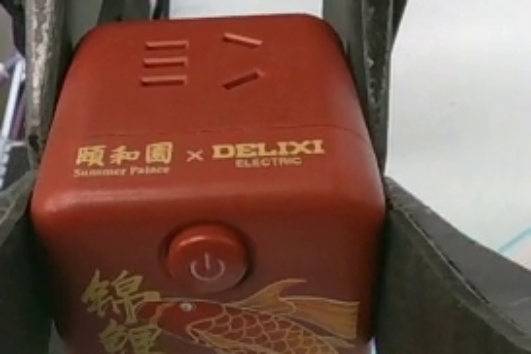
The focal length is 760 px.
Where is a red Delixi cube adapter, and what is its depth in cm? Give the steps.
Location: (209, 203)
Endpoints: (34, 219), (383, 205)
Apparent size = sqrt((383 - 34)^2 + (219 - 205)^2) = 349 px
Real size ≈ 5.4 cm
Depth = focal length * real size / apparent size = 760 * 5.4 / 349 = 11.8 cm
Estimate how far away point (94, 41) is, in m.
0.15
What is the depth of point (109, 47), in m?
0.15
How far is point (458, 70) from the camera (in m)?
0.57
